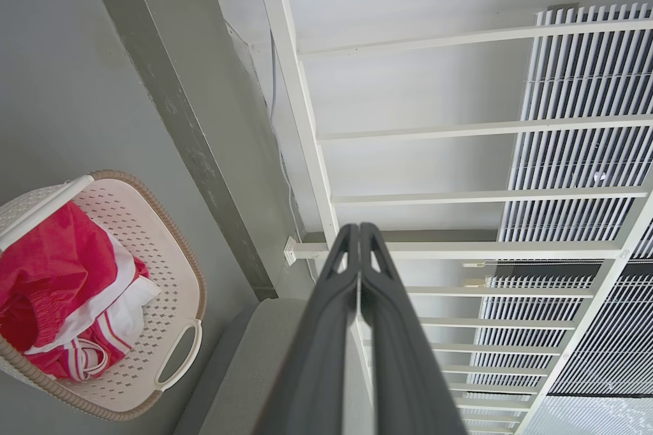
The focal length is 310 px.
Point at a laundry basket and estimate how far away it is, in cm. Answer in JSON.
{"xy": [113, 198], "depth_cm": 40.8}
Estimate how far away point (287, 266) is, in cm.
105.6
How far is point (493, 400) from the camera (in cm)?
143.1
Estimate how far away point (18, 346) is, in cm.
33.9
